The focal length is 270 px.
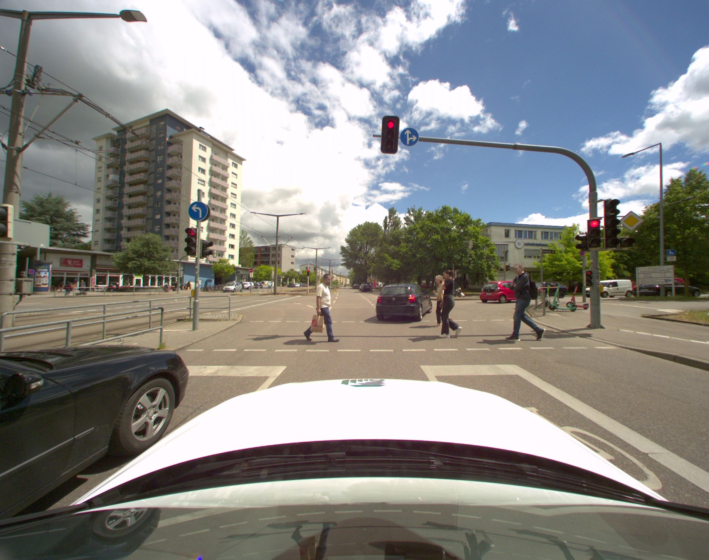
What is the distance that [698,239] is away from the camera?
1639 cm

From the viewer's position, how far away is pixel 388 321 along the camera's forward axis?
9.82 m

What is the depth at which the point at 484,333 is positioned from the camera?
743cm

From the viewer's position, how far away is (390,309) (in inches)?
376

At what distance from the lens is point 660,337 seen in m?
6.43

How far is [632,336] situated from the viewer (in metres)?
6.55

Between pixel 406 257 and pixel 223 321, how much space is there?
35350 millimetres

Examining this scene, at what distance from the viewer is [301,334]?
669cm

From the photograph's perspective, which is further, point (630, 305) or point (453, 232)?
point (453, 232)

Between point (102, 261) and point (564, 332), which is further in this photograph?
point (102, 261)

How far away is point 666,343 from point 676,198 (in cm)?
1913

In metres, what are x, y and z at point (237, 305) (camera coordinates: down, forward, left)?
(1.73, 17.09, 7.86)

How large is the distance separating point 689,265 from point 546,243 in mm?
25942

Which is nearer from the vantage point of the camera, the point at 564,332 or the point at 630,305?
the point at 564,332

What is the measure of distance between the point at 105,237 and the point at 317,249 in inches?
2157

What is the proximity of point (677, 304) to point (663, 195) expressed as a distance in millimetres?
9470

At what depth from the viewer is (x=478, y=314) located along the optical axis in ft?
37.5

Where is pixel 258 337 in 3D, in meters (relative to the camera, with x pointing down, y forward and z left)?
(1.58, 7.26, 2.77)

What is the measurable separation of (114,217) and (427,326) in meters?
89.5

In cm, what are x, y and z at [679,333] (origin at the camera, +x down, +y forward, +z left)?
(149, 727, -877)

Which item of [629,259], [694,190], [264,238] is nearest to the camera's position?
[694,190]

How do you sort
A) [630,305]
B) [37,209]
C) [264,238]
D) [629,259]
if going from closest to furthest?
[630,305] → [264,238] → [629,259] → [37,209]

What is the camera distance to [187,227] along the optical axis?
197 ft
